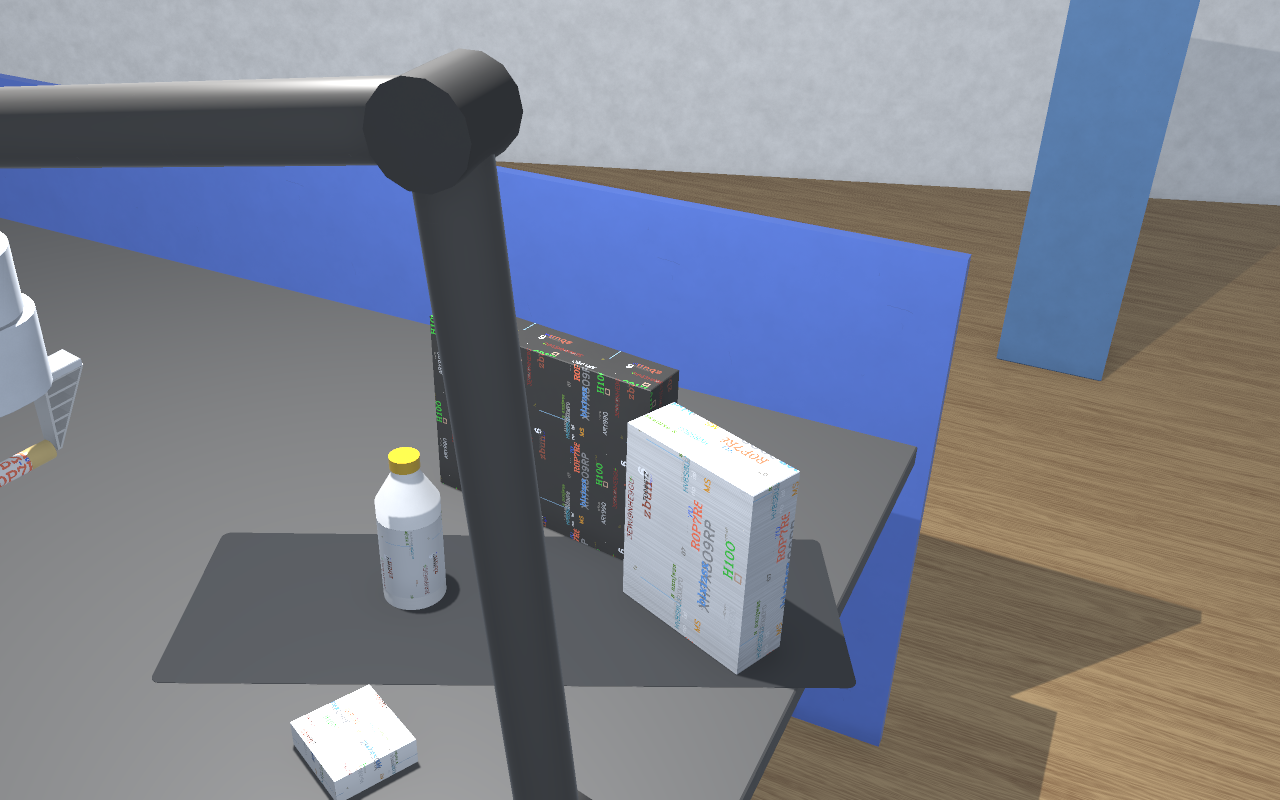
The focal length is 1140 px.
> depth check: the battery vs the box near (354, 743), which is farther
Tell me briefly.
My answer is the box.
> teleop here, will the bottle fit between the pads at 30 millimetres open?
no
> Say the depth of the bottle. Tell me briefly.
Maybe 1113 millimetres.
